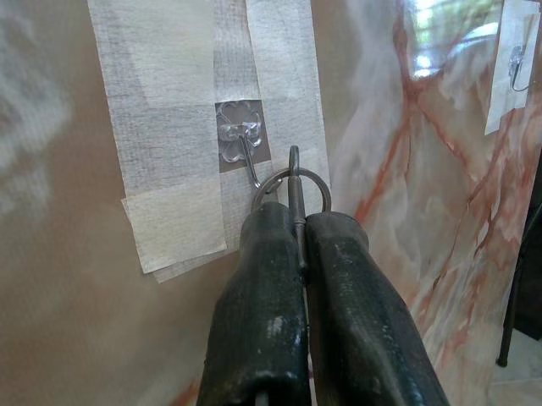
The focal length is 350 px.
Comparing the spot at [102, 316] with the spot at [170, 390], the object at greater depth is the spot at [170, 390].
Comparing the spot at [476, 337] with the spot at [75, 217], the object at greater depth is the spot at [476, 337].
Comparing the spot at [500, 39] with the spot at [138, 198], the object at greater depth is the spot at [500, 39].
The camera is separated from the spot at [20, 296] by 4 in.
Going straight from the spot at [20, 296] to the spot at [102, 316] covers 1 in.
As the crow flies, the spot at [75, 217] to the spot at [476, 337] is 19 in.
